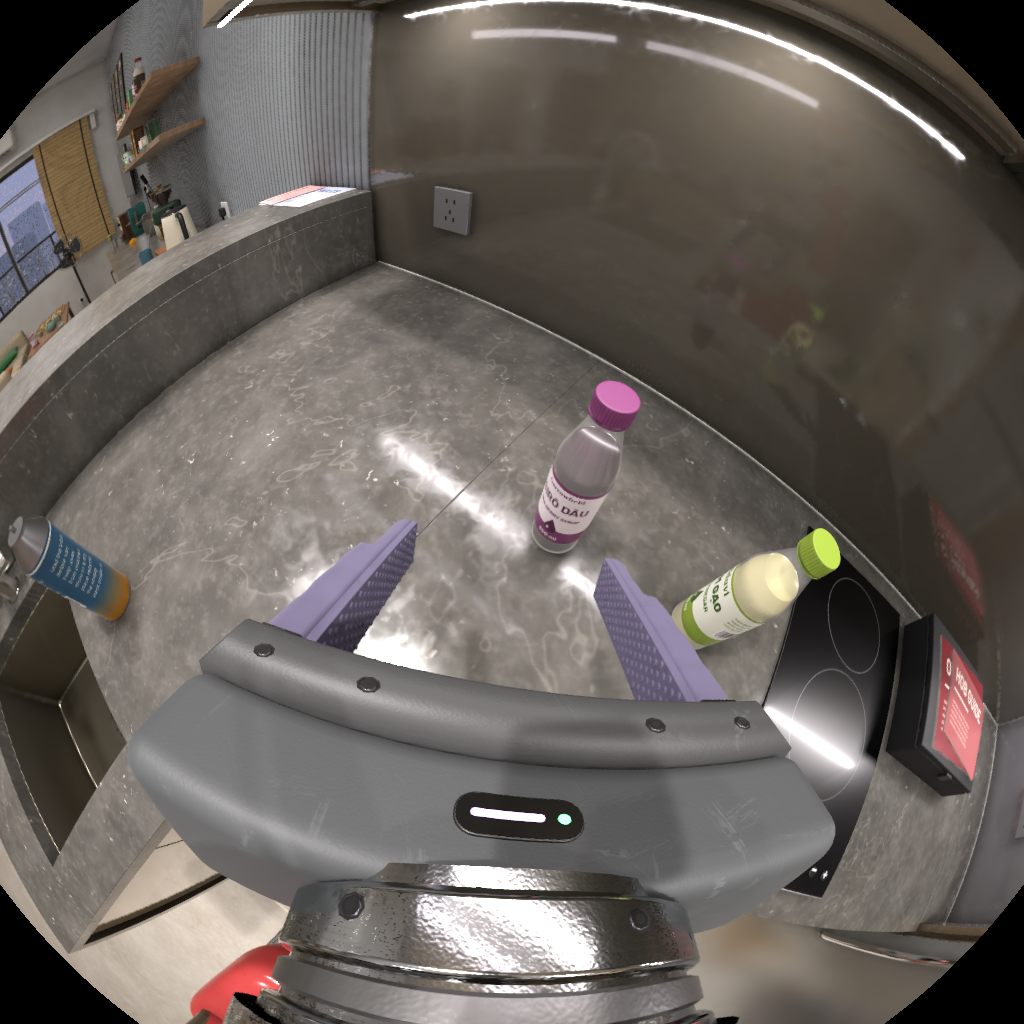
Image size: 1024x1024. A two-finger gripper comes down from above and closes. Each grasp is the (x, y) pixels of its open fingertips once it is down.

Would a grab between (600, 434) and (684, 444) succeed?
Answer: No

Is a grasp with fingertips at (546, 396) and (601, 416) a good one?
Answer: No

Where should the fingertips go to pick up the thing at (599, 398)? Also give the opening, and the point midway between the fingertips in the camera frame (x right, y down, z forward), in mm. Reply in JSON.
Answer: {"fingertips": [[572, 410], [638, 441]], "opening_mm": 55, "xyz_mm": [70, -65, 276]}

